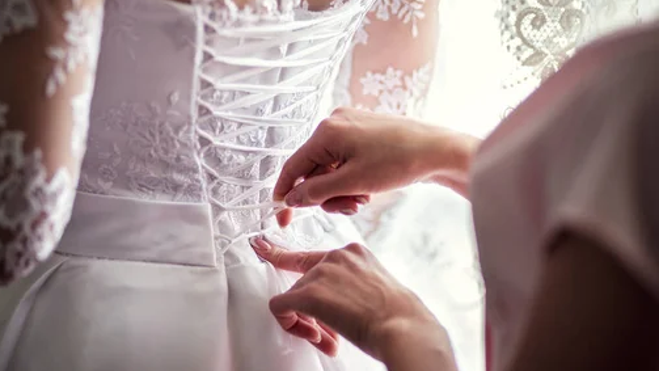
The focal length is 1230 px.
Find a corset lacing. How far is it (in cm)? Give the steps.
Pixel: (248, 93)
Edge pixels: (216, 243), (292, 22)
Apparent span = √((292 - 216)² + (243 - 22)²) = 234 px
Real span ≈ 19.4 cm
Depth = focal length × real span / apparent span = 1230 × 19.4 / 234 = 102.0 cm
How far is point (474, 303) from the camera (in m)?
1.234
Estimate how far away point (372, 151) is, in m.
1.022
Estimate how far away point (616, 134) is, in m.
0.700
